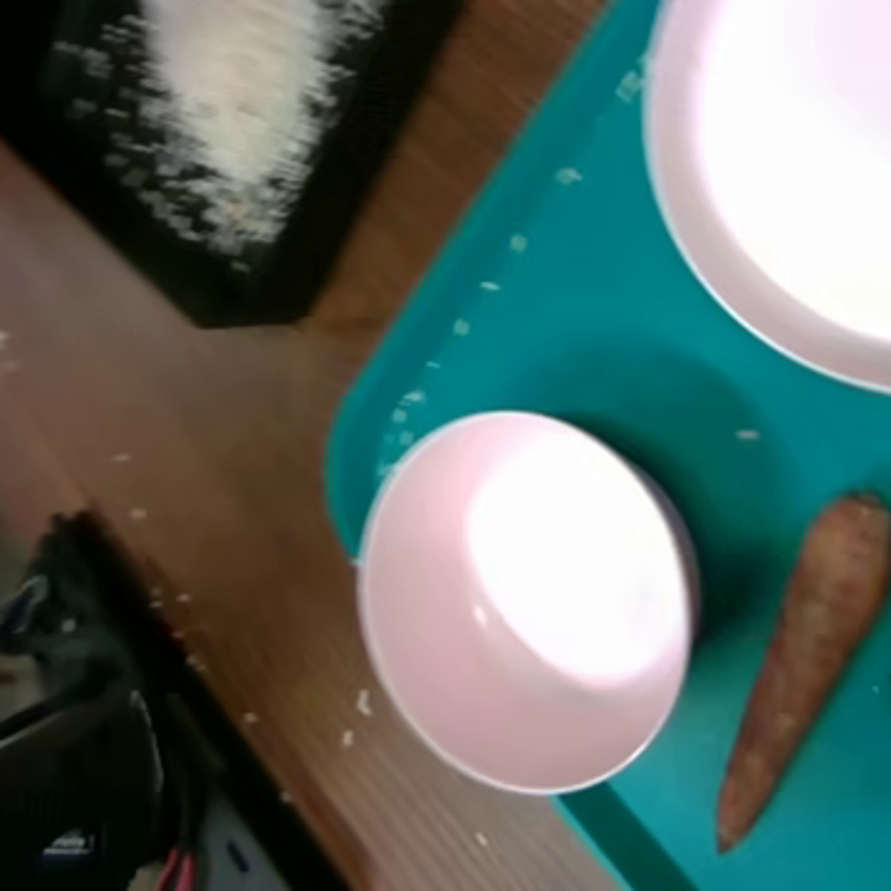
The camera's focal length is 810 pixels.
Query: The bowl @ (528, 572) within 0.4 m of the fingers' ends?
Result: yep
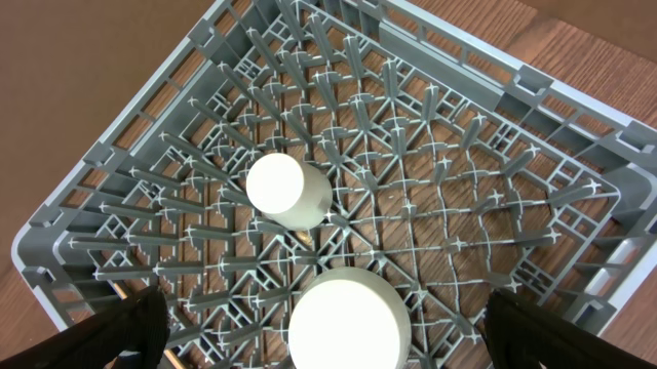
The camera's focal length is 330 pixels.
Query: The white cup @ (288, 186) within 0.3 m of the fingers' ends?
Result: yep
